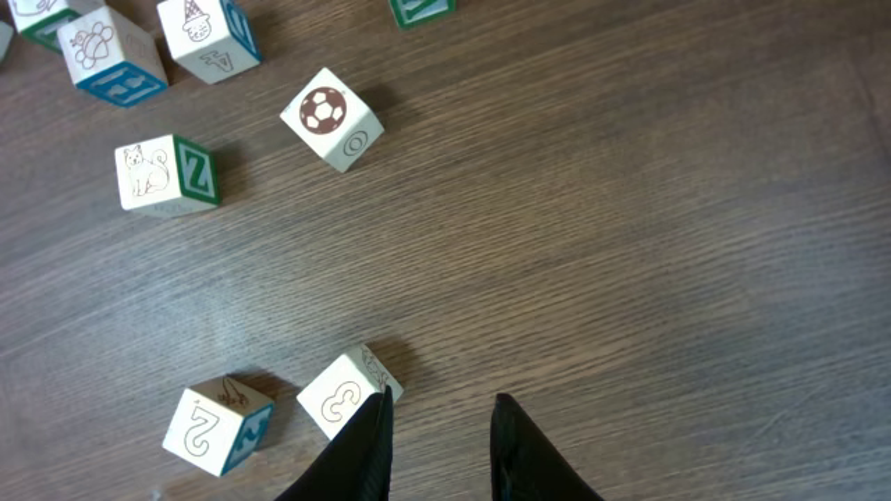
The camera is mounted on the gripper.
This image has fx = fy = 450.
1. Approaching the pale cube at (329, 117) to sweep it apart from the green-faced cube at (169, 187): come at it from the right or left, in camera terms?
left
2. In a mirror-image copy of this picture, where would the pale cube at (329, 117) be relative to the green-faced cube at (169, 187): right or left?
left
